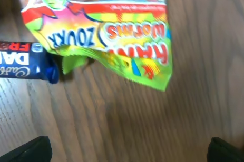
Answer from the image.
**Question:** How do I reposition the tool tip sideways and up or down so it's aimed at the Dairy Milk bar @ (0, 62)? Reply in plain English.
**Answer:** It needs 9.8 centimetres to the left and 3.0 centimetres up.

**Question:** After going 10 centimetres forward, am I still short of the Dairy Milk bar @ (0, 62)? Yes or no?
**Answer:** No.

